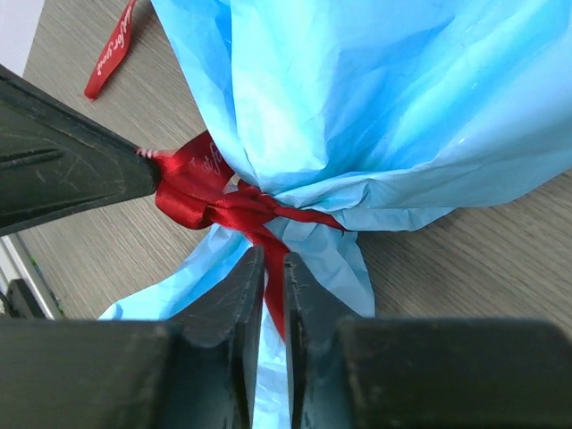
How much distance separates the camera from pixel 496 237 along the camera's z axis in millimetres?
165

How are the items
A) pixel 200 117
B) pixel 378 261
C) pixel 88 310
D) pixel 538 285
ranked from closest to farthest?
pixel 538 285 → pixel 378 261 → pixel 200 117 → pixel 88 310

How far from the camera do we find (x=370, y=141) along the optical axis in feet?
0.438

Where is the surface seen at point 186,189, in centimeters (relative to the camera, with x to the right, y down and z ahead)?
(-3.9, -1.0, 15.1)

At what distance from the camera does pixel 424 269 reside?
182 millimetres

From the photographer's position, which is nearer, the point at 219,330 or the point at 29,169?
the point at 219,330

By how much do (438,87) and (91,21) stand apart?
33.8 cm

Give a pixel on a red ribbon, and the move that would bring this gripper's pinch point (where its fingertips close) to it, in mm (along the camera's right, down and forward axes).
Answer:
[211, 201], offset (-23, -22, -2)

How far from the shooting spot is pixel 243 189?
0.157 metres

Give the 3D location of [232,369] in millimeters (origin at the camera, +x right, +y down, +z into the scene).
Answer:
(-10, 28, 69)

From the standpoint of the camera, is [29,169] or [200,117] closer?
[29,169]

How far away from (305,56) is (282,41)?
10 mm

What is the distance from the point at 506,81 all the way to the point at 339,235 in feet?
0.277

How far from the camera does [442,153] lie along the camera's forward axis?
0.353 feet

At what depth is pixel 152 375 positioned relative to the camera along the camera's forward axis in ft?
0.115

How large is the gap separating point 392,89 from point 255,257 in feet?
0.234

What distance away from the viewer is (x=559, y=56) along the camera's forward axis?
0.298 feet

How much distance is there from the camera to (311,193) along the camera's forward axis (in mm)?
141
